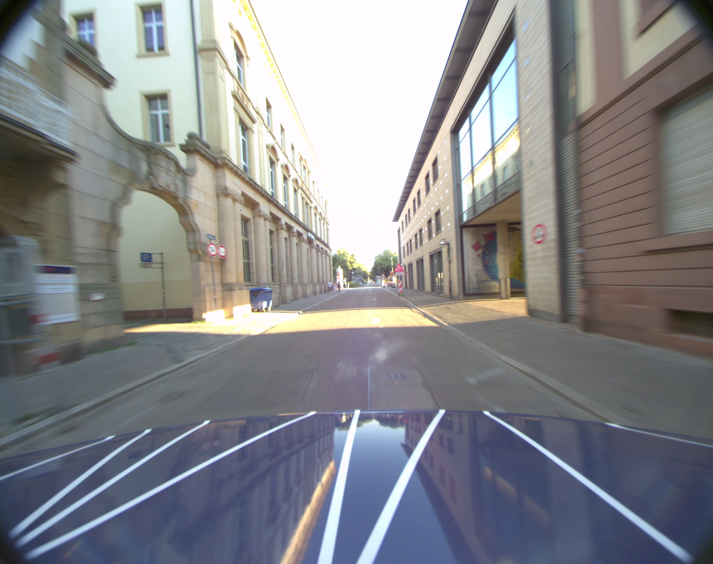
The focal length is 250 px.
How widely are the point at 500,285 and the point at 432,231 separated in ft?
24.0

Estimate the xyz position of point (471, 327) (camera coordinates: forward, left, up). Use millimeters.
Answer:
(7843, -3560, -1336)

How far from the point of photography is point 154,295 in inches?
456

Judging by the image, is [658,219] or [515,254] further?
[515,254]

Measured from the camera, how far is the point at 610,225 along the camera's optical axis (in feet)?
16.4

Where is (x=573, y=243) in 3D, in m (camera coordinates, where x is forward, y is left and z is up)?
(6.20, -5.35, 1.03)

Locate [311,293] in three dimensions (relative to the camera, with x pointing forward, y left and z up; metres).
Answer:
(28.05, 5.17, -0.99)

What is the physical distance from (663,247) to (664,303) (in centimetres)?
93

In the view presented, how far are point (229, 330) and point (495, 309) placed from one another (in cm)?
1094

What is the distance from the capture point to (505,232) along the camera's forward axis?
42.9 ft

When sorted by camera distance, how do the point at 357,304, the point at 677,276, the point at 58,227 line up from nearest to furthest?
the point at 677,276 → the point at 58,227 → the point at 357,304

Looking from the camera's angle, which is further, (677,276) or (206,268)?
(206,268)

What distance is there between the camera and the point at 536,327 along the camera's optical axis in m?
7.04

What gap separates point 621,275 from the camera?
481cm

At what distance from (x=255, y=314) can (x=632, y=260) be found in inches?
564

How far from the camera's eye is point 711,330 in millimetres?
3692

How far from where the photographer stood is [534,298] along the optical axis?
24.7ft

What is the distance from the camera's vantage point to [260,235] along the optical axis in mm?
15094

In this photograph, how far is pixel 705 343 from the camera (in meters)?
3.77

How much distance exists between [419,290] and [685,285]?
22.6 metres

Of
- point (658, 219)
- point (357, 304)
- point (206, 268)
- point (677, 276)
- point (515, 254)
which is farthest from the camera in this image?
point (357, 304)

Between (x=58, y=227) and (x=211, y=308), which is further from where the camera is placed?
(x=211, y=308)

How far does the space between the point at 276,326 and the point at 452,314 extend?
24.4 feet
